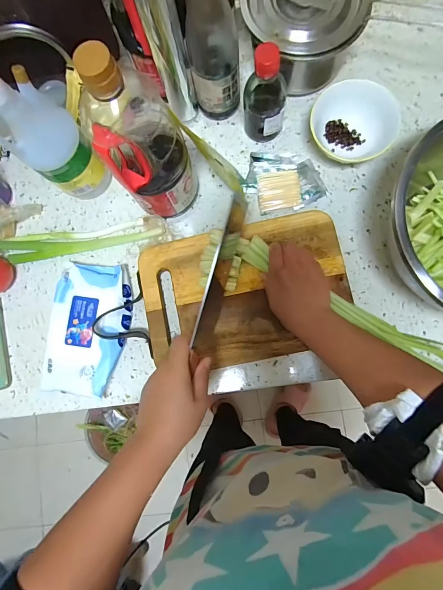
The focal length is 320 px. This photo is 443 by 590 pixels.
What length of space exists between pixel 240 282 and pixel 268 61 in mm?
283

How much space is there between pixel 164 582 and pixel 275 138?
55.2 cm

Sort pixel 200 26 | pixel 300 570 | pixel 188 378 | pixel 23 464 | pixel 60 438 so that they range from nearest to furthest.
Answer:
pixel 300 570 < pixel 188 378 < pixel 200 26 < pixel 60 438 < pixel 23 464

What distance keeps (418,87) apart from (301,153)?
0.705ft

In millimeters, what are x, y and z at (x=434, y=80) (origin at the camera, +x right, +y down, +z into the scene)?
(339, -342, 507)

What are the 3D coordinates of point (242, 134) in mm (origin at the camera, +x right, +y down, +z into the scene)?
(34, -264, 524)

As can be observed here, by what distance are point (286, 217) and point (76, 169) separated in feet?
1.019

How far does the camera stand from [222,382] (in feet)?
1.563

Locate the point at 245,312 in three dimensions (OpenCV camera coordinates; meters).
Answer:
(0.035, 0.026, 0.465)

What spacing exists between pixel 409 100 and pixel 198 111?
0.340 m

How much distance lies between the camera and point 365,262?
1.591 feet

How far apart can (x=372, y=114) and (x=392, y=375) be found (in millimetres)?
385

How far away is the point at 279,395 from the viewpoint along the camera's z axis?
1219 millimetres

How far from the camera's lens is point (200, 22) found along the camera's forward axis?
17.34 inches

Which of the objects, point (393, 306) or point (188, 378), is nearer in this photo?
point (188, 378)

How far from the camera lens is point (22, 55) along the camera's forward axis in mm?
465

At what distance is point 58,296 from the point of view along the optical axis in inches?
19.06

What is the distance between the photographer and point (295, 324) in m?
0.399

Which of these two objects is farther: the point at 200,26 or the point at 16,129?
the point at 200,26

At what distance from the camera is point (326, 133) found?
49.5cm

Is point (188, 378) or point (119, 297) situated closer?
point (188, 378)

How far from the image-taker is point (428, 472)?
0.259 m

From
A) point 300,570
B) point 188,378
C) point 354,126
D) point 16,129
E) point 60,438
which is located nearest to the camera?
point 300,570
